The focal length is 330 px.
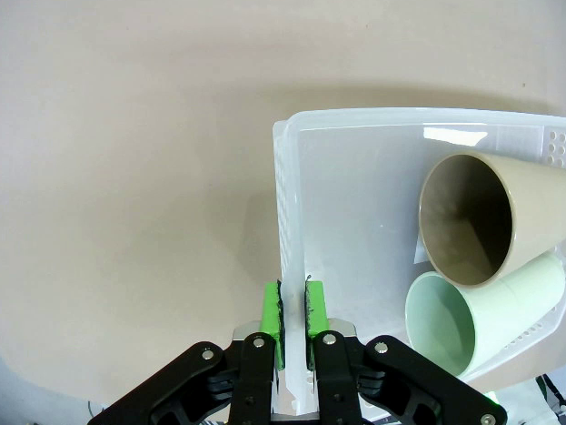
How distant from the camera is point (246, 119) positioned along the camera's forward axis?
238 mm

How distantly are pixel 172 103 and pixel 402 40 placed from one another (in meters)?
0.183

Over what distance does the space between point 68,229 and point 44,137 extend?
0.295 feet

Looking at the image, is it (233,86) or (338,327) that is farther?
(233,86)

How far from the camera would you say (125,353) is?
0.324 metres

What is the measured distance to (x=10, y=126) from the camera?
230 millimetres

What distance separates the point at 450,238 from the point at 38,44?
15.00 inches

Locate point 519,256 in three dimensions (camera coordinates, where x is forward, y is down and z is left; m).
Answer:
(0.153, 0.024, -0.135)

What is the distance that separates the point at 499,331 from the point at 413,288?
0.269 ft

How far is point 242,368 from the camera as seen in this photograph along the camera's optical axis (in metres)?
0.095

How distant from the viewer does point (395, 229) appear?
0.246 meters

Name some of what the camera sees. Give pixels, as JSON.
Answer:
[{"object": "tan cup", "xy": [467, 230]}, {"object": "basket", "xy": [283, 213]}]

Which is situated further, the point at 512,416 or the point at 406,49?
the point at 512,416

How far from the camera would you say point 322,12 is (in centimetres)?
20.9

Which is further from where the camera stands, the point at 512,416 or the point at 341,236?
the point at 512,416

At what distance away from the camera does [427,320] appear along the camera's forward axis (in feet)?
0.782

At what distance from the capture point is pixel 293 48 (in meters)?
0.219

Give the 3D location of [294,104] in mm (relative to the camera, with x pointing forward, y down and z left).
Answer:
(234, -80, -9)
